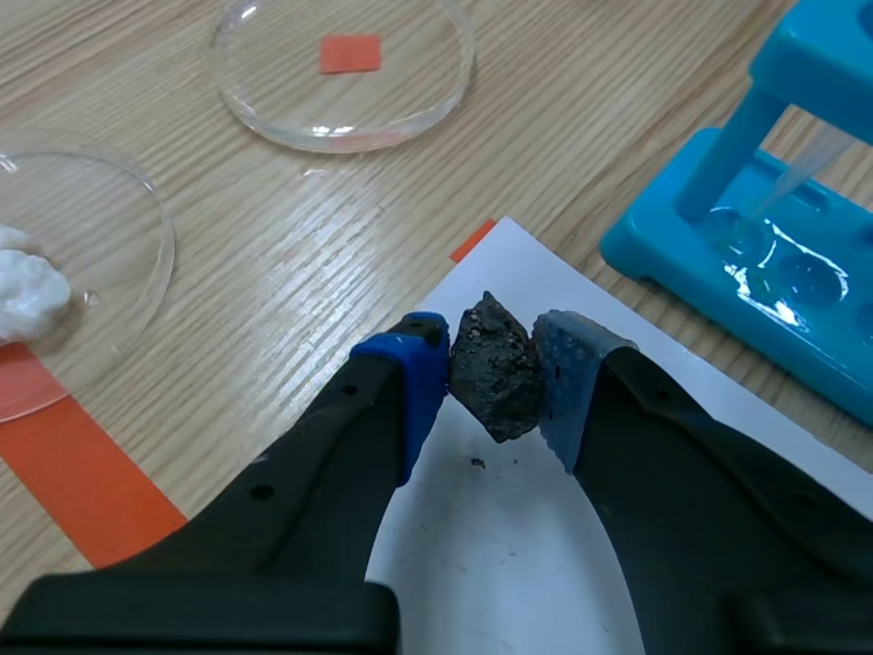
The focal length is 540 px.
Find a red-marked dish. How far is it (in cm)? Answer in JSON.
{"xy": [280, 75], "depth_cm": 18.8}
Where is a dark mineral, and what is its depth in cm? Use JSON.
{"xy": [498, 366], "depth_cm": 12.7}
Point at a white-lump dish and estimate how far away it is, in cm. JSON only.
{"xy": [111, 220], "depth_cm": 16.0}
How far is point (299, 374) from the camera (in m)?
0.141
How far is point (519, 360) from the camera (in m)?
0.127
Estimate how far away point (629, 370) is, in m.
0.102
